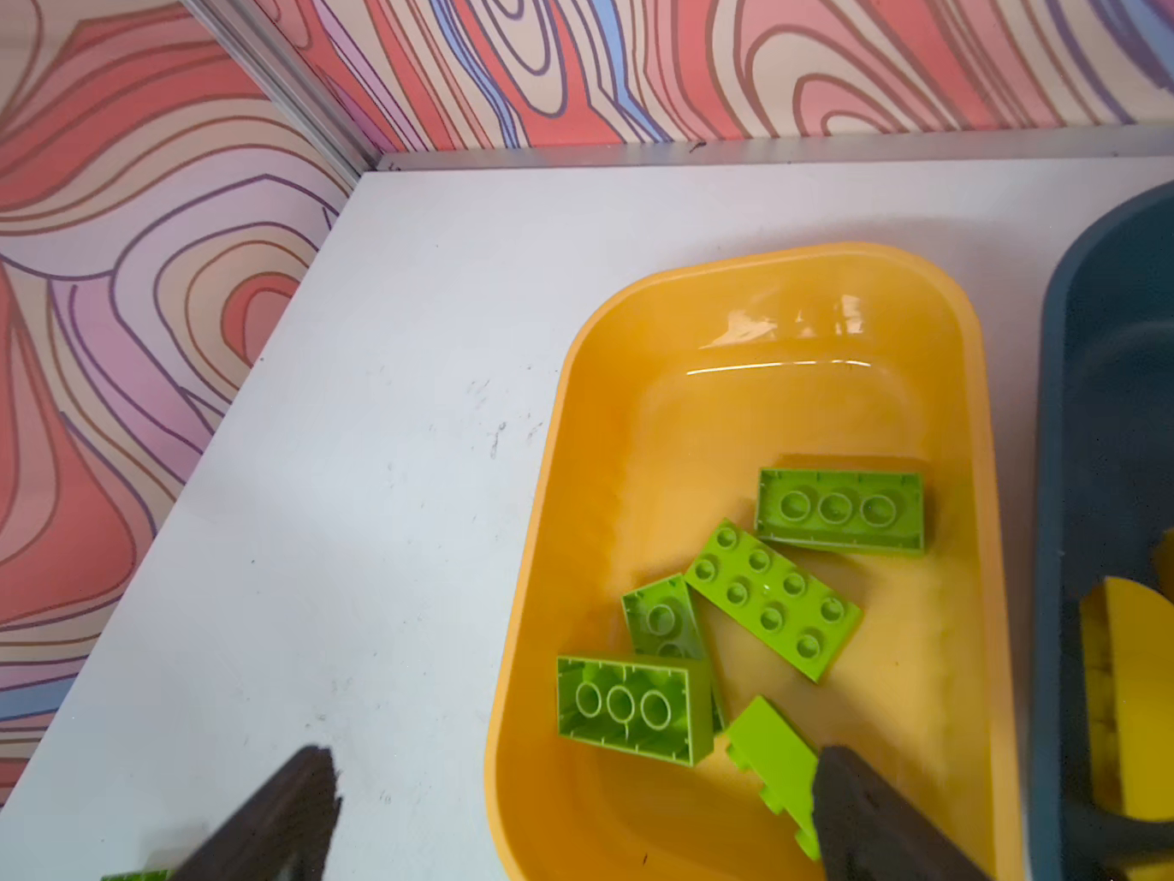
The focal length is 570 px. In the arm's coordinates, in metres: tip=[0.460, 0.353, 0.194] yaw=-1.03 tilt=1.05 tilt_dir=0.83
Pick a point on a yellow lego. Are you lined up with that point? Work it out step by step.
Yellow lego: pixel (1149, 681)
Where the gripper would land if lowered straight down: (754, 788)
Error right in the picture ≈ 0.124 m
Error up in the picture ≈ 0.024 m
Picture right, in the arm's axes = (cos(yaw), sin(yaw)) = (cos(-1.03), sin(-1.03)) = (0.515, -0.857)
Picture up, in the arm's axes = (-sin(yaw), cos(yaw)) = (0.857, 0.515)
Move = error right × picture right + error up × picture up = 0.124 × (0.515, -0.857) + 0.024 × (0.857, 0.515) = (0.084, -0.094) m
Target = tip + move = (0.460, 0.353) + (0.084, -0.094) = (0.544, 0.259) m
Distance to move = √(0.084² + (-0.094)²) = 0.126 m
Lined up (within 0.02 m)? 0.126 ≥ 0.02, so no
